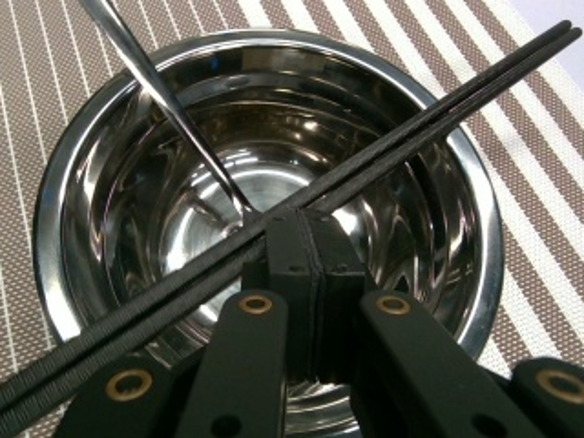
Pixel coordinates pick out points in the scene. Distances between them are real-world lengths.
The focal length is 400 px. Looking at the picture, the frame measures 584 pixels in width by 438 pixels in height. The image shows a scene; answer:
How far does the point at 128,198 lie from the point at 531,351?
0.167 metres

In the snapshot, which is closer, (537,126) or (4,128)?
(4,128)

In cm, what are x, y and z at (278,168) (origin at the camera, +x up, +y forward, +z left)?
(2.2, 17.1, 0.6)

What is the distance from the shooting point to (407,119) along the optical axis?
0.438 feet

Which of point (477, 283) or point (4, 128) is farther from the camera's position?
point (4, 128)

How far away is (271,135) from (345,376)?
0.109 m

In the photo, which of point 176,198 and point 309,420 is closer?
point 309,420

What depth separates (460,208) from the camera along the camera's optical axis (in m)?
0.130

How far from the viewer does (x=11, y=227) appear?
156 mm

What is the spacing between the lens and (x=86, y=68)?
189mm

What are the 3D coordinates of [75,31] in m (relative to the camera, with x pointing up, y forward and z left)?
(0.097, 0.196, 0.112)

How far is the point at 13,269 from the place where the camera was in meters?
0.150

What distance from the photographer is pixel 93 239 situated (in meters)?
0.121

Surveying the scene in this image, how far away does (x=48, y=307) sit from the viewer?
0.324 feet

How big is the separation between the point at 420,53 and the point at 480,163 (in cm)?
11.1

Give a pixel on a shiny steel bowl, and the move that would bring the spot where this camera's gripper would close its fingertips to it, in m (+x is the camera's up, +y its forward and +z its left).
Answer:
(271, 165), offset (0.031, 0.057, 0.011)

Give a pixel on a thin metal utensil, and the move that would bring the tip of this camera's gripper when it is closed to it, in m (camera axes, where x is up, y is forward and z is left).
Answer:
[161,93], offset (0.049, 0.016, 0.045)

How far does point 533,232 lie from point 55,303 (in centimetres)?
19.0

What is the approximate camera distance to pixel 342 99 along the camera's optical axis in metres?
0.151
